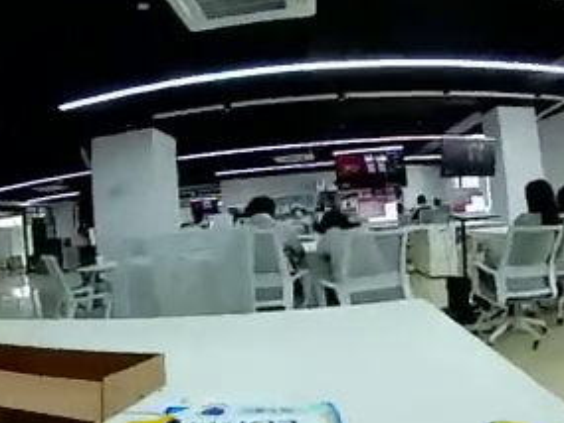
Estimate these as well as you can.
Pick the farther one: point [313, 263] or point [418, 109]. Point [418, 109]
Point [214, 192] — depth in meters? Approximately 4.93 meters
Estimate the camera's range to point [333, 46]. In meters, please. Approximately 3.54 meters
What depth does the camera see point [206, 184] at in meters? Approximately 4.95 meters
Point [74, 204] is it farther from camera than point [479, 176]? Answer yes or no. Yes
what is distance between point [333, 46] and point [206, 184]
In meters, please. Approximately 2.27 meters
